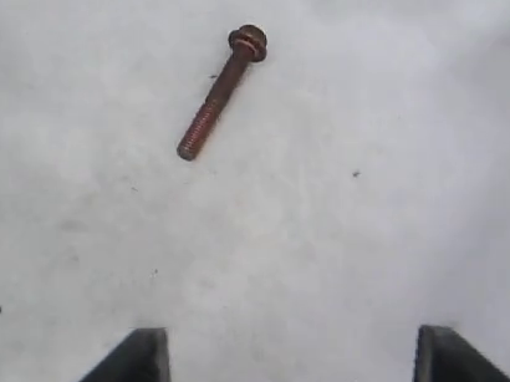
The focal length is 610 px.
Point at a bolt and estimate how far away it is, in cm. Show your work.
Pixel: (222, 92)
Endpoints: (195, 157), (256, 26)
Size in pixels = √((256 - 195)² + (157 - 26)²) = 145 px
True size ≈ 8.0 cm
Distance = focal length · true size / size in pixels = 610 · 8.0 / 145 = 33.7 cm
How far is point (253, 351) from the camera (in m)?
0.29
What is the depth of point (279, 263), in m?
0.31
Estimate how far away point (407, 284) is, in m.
0.34
